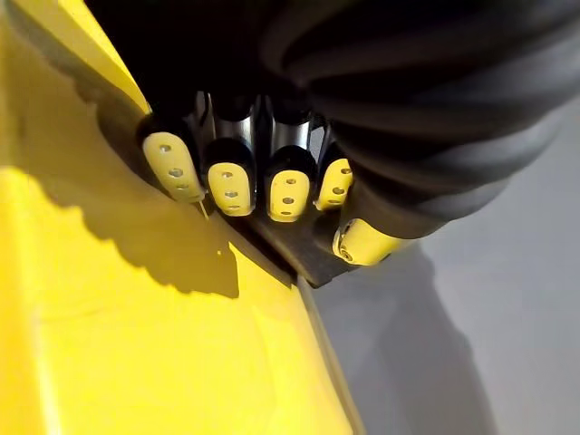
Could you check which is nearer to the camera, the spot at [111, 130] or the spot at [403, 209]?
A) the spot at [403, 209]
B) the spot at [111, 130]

A

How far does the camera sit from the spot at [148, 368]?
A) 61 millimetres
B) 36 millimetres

A

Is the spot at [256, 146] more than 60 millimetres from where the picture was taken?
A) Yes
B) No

A

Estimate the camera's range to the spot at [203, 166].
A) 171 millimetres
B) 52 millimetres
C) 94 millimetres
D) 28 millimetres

C

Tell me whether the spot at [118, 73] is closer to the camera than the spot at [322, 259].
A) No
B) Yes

B

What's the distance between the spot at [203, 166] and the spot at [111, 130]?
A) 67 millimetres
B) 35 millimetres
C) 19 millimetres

B

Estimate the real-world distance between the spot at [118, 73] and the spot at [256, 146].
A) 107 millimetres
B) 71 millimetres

B

